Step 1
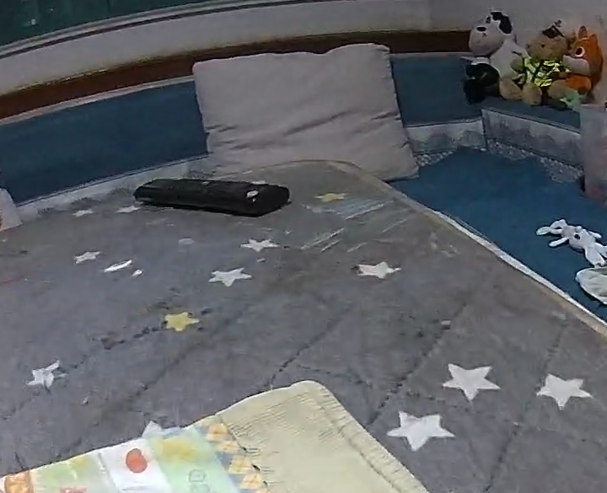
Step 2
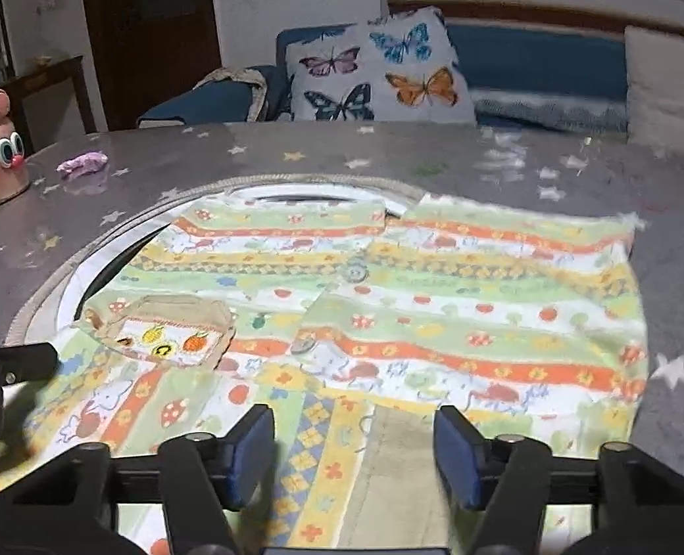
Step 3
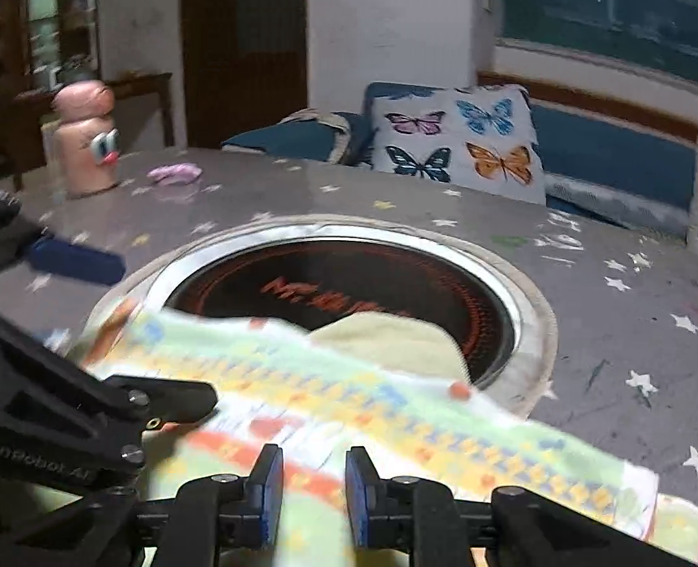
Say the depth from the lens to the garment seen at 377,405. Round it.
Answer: The garment seen at 377,405 sits about 0.2m away.
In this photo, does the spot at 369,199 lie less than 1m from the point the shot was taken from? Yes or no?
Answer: Yes
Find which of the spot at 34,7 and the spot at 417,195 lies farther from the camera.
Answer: The more distant is the spot at 34,7.
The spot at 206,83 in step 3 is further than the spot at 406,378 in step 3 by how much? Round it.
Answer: About 2.4m further away.
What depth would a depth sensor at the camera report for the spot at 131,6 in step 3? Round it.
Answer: 2.5m.
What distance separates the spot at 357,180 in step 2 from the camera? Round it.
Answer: Estimated at 0.4m.
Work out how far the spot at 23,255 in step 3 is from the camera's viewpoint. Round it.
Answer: Roughly 0.2m.
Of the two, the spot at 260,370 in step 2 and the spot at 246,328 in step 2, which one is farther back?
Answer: I'd go with the spot at 246,328 in step 2.
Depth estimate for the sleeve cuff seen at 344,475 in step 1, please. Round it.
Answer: Roughly 0.2m.
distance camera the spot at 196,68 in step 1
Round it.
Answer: Roughly 1.8m from the viewpoint.
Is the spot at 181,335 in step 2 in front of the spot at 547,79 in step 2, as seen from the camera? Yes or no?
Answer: Yes
